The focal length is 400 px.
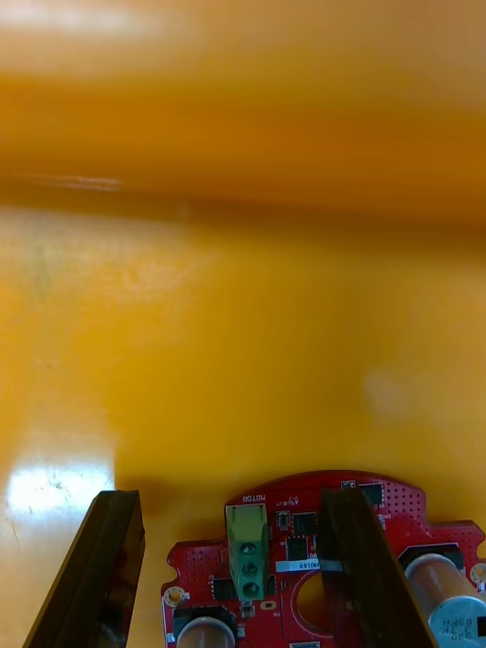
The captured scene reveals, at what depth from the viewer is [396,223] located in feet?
0.302

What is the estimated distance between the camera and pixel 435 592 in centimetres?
9.5

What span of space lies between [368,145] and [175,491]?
0.099 metres

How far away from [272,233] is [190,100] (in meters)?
0.033

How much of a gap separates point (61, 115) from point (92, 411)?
0.229 feet

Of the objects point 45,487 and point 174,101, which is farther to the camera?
point 45,487

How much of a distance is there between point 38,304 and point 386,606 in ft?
0.309

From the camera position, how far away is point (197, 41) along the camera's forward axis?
82 mm

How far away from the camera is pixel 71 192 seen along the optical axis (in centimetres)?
8.8

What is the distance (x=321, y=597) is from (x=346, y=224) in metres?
0.104

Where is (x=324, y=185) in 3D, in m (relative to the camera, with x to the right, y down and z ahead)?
(0.021, -0.029, 0.090)

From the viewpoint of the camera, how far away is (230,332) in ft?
0.320

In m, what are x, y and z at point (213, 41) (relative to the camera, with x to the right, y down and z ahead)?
(-0.004, -0.057, 0.082)

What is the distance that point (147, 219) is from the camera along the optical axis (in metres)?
0.090

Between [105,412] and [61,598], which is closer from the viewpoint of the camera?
[61,598]

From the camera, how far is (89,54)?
8.2 cm

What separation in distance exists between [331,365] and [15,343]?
78 millimetres

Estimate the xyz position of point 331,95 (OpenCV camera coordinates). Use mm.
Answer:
(21, -47, 85)

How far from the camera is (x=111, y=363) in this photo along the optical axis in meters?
0.099

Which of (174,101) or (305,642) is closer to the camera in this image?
(174,101)

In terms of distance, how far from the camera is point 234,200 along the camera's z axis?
3.54 inches
